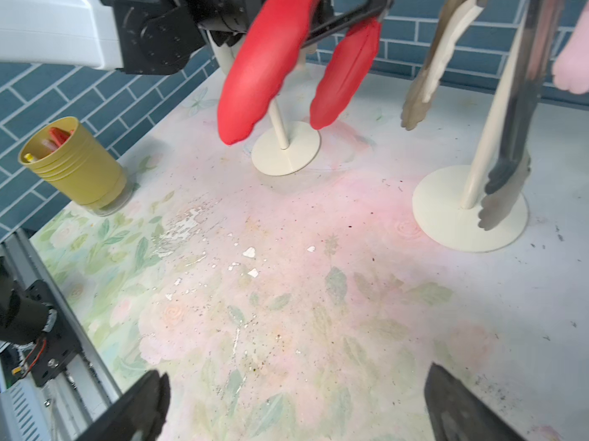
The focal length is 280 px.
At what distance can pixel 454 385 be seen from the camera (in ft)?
0.279

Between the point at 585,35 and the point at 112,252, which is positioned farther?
the point at 112,252

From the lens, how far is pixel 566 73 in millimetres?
177

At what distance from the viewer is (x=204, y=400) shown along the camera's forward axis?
0.358 metres

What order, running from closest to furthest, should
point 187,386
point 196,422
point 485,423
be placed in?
point 485,423 < point 196,422 < point 187,386

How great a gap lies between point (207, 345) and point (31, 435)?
0.273 metres

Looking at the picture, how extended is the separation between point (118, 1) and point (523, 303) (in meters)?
0.502

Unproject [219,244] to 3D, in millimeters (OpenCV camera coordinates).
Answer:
(-128, 38, 482)

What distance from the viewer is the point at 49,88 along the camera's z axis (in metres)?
0.594

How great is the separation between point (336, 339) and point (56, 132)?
61.2 cm

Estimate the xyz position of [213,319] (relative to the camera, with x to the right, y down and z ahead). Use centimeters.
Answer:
(-11.8, 13.6, 41.2)

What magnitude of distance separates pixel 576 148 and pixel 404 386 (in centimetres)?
40.7

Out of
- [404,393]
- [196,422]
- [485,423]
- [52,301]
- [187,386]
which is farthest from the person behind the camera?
[52,301]

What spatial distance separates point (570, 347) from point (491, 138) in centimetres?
22.0

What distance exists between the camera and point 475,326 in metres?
0.334

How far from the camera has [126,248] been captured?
53.0 centimetres

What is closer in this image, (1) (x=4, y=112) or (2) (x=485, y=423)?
(2) (x=485, y=423)

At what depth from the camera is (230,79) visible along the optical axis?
0.168 metres

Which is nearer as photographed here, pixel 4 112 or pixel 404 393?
pixel 404 393

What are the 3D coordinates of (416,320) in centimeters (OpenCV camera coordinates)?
(14.8, 11.3, 35.2)

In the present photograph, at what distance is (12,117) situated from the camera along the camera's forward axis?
56.6 cm

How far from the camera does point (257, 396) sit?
34.7 cm

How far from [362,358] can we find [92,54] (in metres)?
0.408
